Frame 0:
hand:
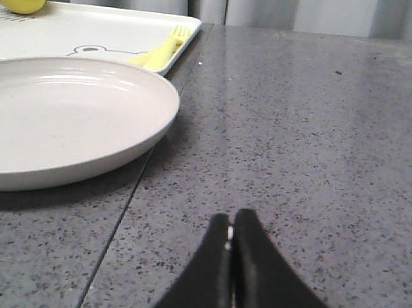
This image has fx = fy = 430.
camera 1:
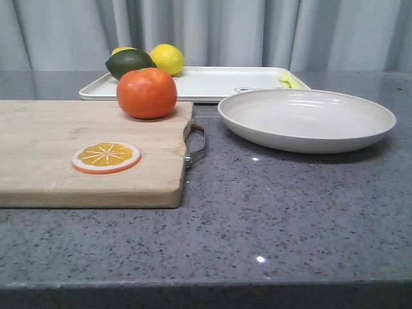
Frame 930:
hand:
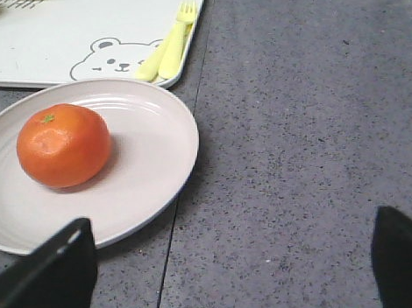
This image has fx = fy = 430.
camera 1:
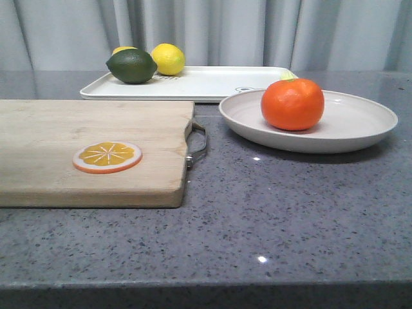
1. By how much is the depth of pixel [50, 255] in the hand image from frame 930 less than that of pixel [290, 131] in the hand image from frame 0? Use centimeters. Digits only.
25.9
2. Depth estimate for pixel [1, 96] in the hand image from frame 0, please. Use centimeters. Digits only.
37.6
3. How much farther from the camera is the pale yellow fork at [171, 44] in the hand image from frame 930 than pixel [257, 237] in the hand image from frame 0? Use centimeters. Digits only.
40.8
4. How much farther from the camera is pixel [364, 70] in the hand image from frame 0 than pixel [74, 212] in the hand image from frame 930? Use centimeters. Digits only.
15.5
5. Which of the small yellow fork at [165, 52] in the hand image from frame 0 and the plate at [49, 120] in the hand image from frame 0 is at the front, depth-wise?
plate
